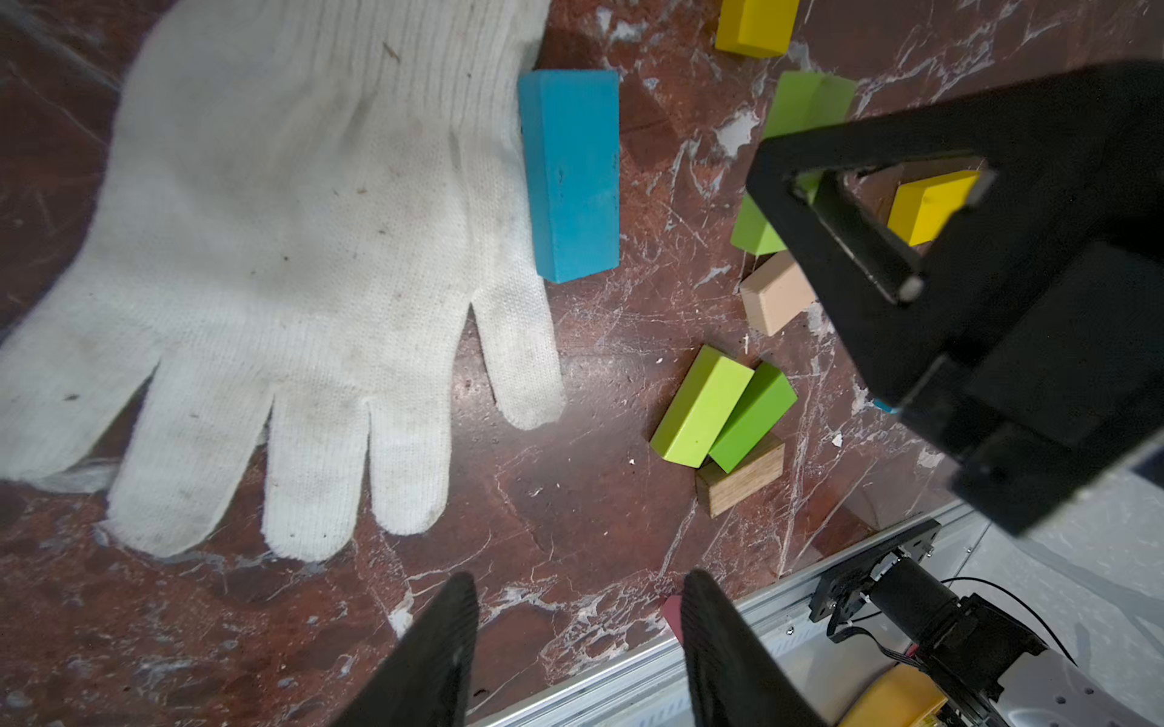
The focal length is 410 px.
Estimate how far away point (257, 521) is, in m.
0.15
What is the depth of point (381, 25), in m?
0.11
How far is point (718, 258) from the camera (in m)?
0.20
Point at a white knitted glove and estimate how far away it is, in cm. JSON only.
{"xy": [313, 208], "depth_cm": 11.6}
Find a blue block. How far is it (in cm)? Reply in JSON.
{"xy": [567, 99], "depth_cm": 12.3}
